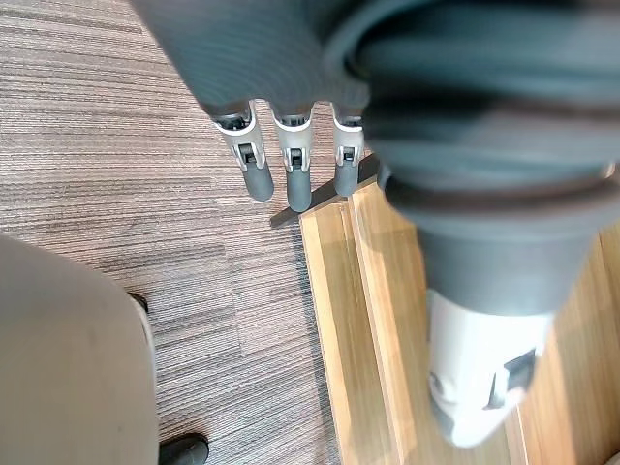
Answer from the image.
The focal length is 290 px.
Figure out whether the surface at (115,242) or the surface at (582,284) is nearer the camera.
the surface at (582,284)

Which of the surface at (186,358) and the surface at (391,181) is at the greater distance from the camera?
the surface at (186,358)

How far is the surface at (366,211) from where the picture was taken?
approximately 36.9 centimeters

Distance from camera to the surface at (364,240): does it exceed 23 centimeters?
yep

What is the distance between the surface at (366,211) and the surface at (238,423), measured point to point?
approximately 46.0 centimeters

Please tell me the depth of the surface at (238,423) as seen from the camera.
approximately 54.0 centimeters

